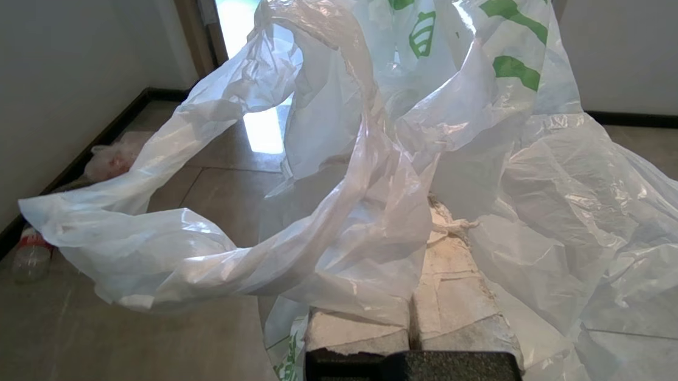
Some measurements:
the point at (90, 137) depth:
125.6 centimetres
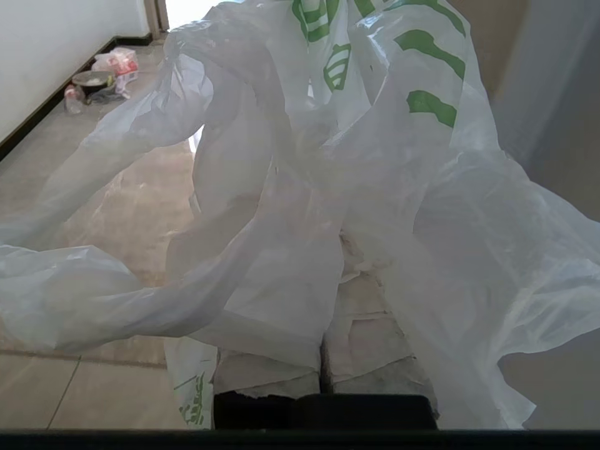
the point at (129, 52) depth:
180.8 centimetres
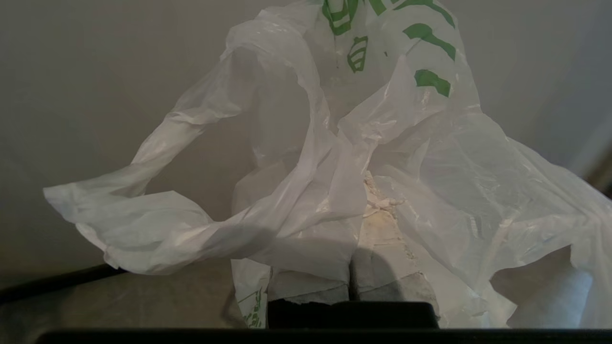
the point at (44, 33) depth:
46.8 centimetres
